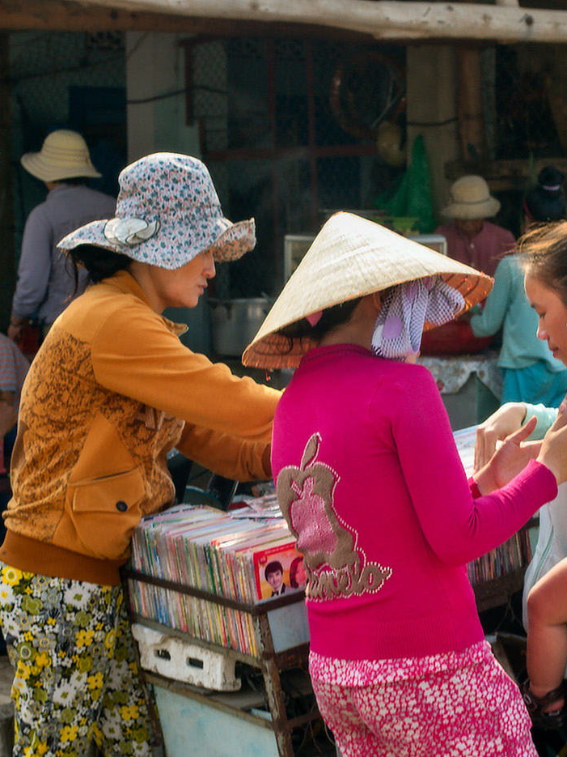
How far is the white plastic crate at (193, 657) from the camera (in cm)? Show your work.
Edges: (138, 645), (241, 682)
True size ≈ 26.8 cm
Size in pixels = √((241 − 138)² + (682 − 645)²) = 109 px
Focal length ≈ 1050 px
Depth = focal length × true size ÷ size in pixels = 1050 × 26.8 ÷ 109 = 258.2 cm
